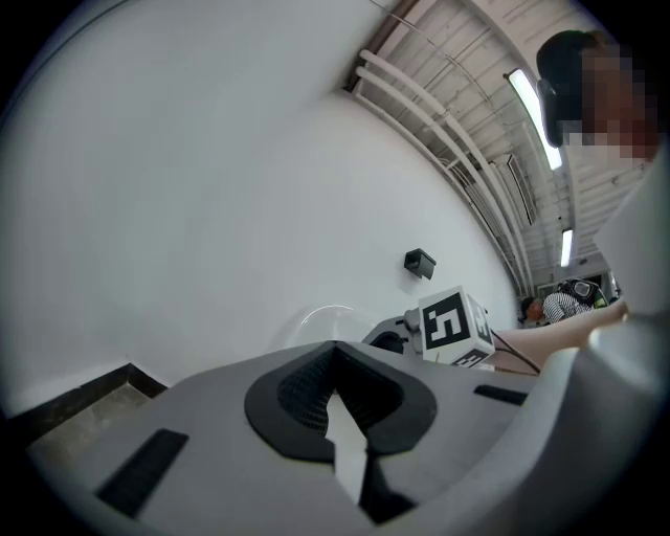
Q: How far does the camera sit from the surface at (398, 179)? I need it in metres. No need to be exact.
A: ~1.04 metres.
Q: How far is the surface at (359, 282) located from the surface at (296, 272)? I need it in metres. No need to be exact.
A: ~0.29 metres.
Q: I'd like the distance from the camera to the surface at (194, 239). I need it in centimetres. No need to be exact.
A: ~43 centimetres.
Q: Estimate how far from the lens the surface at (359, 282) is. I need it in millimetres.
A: ~713 millimetres.
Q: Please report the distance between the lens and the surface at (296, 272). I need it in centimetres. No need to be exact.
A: ~59 centimetres.
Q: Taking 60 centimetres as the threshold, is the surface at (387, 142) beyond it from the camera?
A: Yes.
